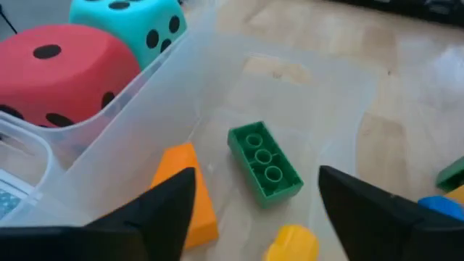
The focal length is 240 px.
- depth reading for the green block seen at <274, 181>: 168 mm.
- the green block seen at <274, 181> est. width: 32 mm.
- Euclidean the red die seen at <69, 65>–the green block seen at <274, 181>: 155 mm.
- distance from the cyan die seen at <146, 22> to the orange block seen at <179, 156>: 119 mm.
